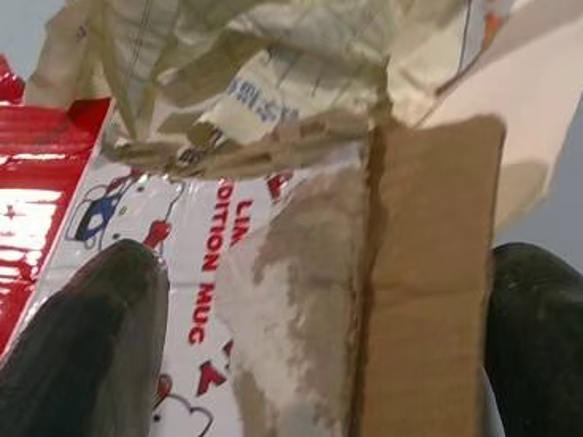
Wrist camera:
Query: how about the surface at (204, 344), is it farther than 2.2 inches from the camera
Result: yes
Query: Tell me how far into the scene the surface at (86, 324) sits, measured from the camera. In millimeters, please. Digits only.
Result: 73
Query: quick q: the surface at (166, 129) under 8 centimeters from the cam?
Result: no
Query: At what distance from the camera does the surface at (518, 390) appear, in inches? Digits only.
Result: 3.6
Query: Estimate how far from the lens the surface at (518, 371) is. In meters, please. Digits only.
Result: 0.090
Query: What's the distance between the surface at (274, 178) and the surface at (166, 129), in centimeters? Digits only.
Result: 5.7
